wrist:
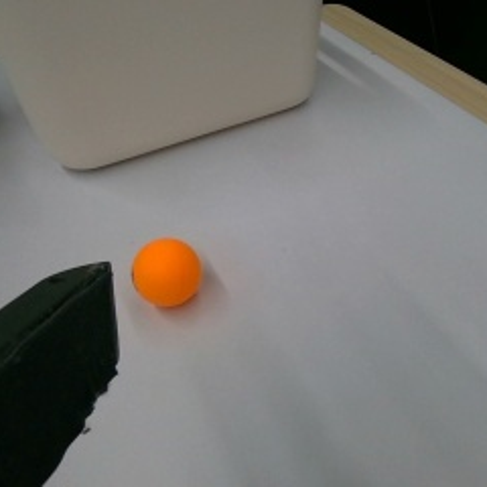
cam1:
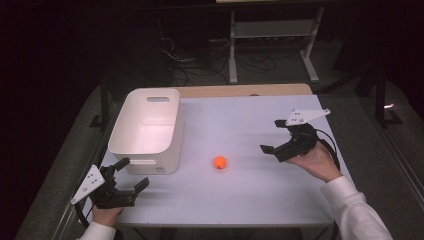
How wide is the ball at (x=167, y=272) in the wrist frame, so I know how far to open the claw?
around 3.8 cm
